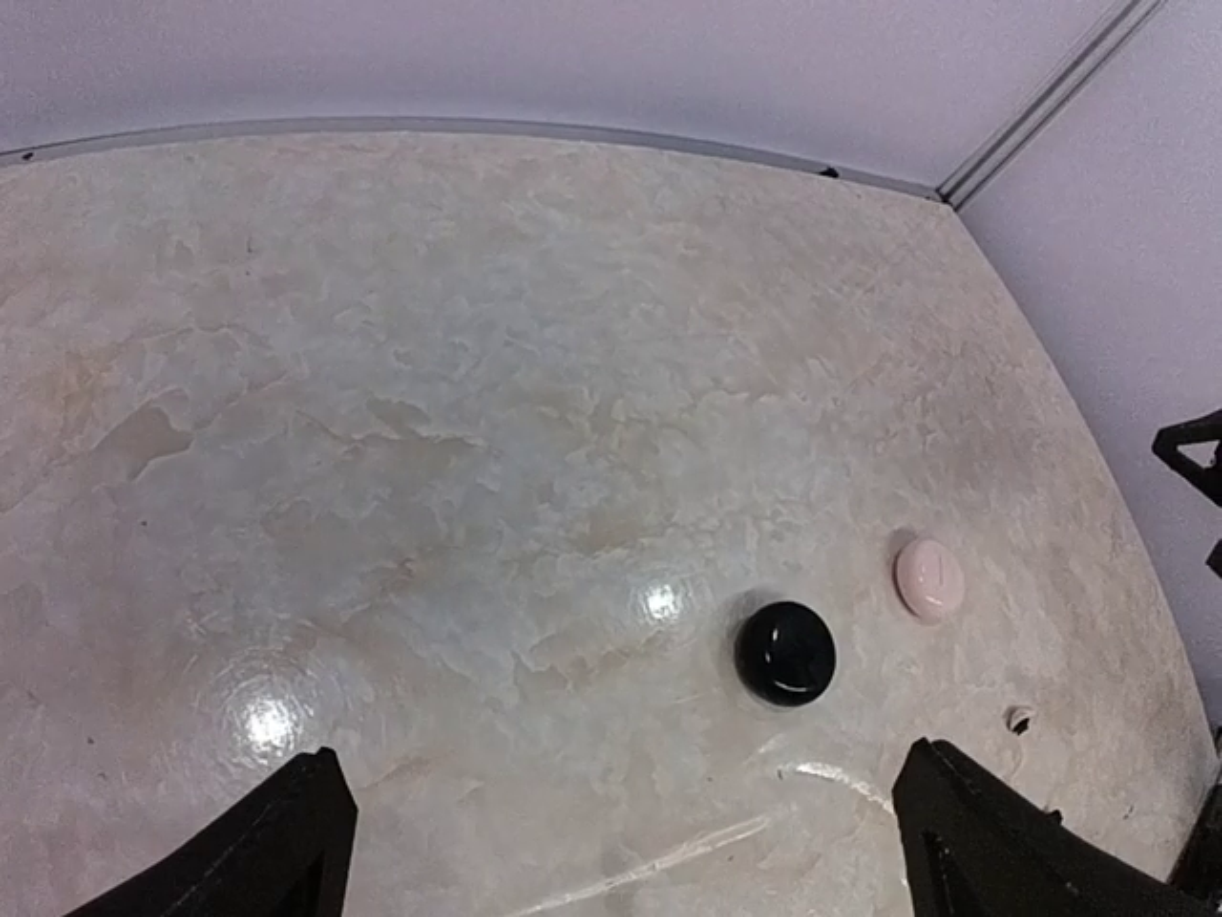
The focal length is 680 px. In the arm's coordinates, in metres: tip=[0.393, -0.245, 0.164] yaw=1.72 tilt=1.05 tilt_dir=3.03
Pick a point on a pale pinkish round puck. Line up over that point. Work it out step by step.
Pale pinkish round puck: at (927, 568)
Spot straight below the gripper: (444, 807)
Error right in the picture ~ 0.253 m
Error up in the picture ~ 0.121 m
Picture right, in the arm's axes = (cos(yaw), sin(yaw)) = (cos(1.72), sin(1.72)) = (-0.149, 0.989)
Picture up, in the arm's axes = (-sin(yaw), cos(yaw)) = (-0.989, -0.149)
Move = error right * picture right + error up * picture up = 0.253 * (-0.149, 0.989) + 0.121 * (-0.989, -0.149) = (-0.157, 0.232) m
Goal = tip + move = (0.393, -0.245) + (-0.157, 0.232) = (0.236, -0.013) m
Length of the move = sqrt((-0.157)**2 + 0.232**2) = 0.280 m
Lined up before moving (within 0.02 m)? 0.280 >= 0.02, so no
